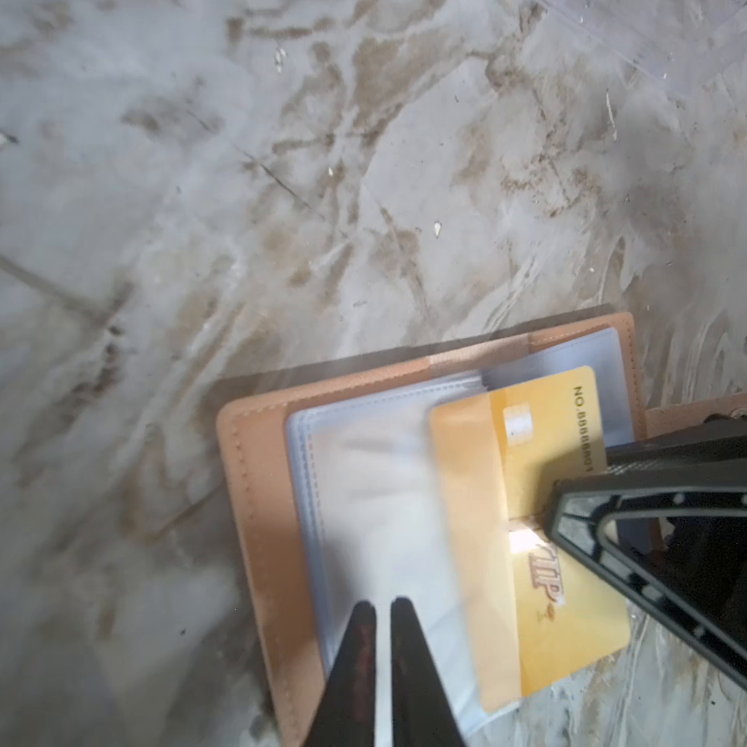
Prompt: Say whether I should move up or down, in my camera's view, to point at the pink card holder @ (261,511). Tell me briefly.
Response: Up, in the camera frame.

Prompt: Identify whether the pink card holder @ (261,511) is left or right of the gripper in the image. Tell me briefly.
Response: Left for the pink card holder @ (261,511).

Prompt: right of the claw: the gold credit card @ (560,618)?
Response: yes

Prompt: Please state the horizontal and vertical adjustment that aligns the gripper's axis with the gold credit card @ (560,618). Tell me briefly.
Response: You'd move 53 millimeters right and 29 millimeters down.

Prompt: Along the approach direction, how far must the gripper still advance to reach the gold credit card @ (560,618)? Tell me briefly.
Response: 22 millimeters forward.

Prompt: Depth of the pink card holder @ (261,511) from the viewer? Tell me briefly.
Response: That's 99 millimeters.

